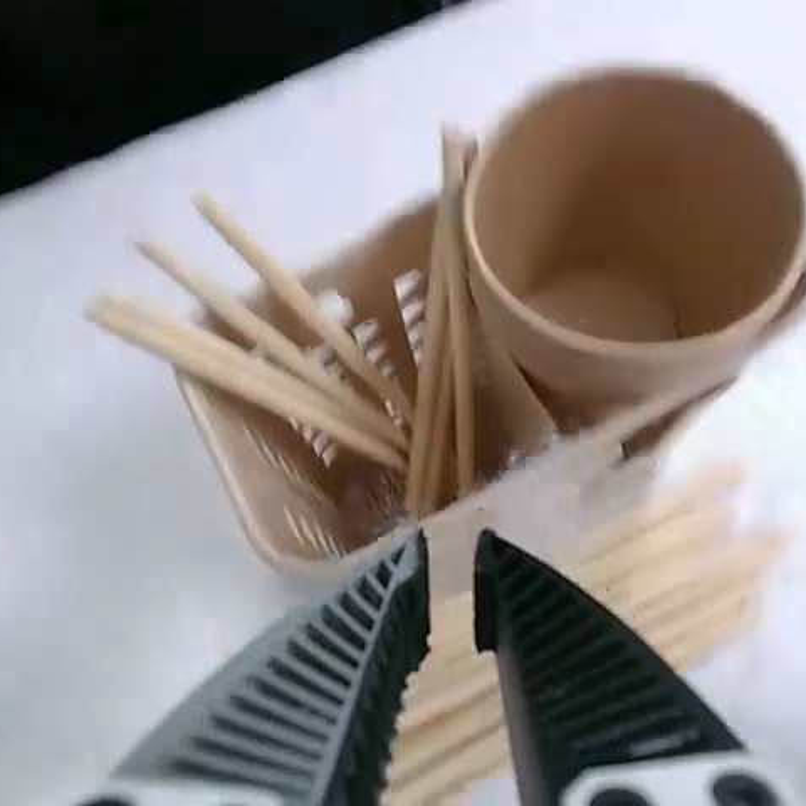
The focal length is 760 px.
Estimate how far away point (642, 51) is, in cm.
42.2
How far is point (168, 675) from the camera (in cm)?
31.5
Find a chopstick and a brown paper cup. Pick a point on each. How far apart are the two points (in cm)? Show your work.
Chopstick: at (187, 345), depth ≈ 18.6 cm
Brown paper cup: at (637, 209), depth ≈ 22.6 cm
Difference across the image ≈ 12.7 cm
Depth difference = 22.6 - 18.6 = 4.0 cm
Total distance = √(difference across the image² + depth difference²) = √(12.7² + 4.0²) = 13.3 cm
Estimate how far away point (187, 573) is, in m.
0.329
